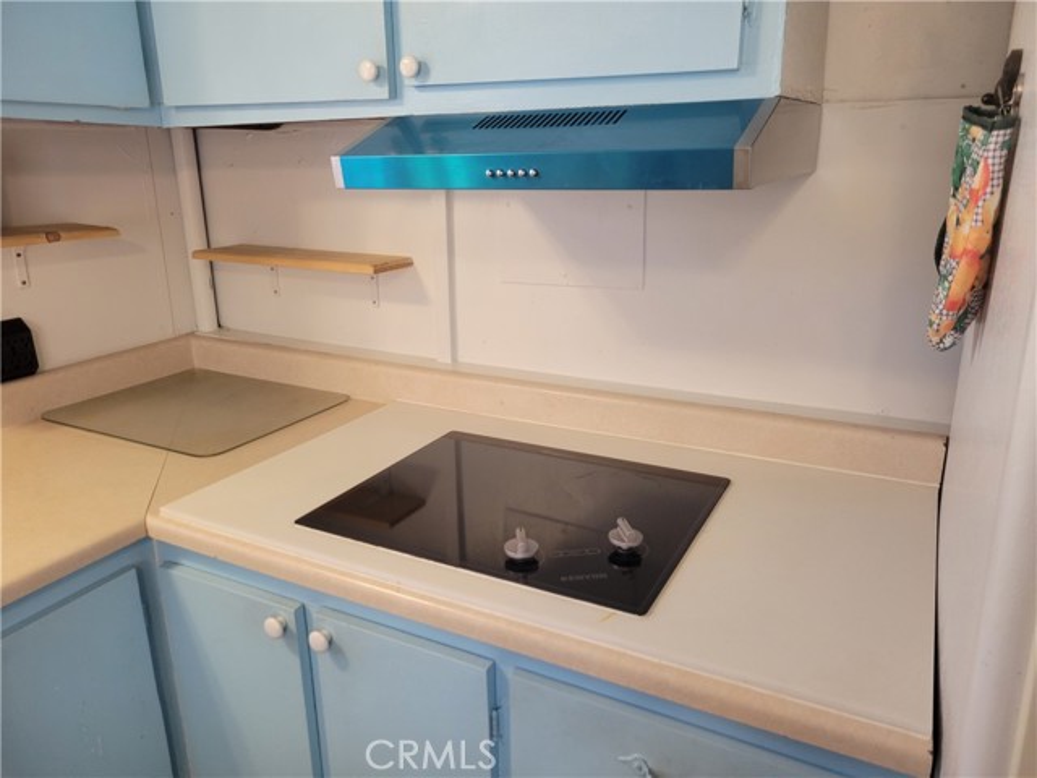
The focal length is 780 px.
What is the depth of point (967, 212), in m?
0.850
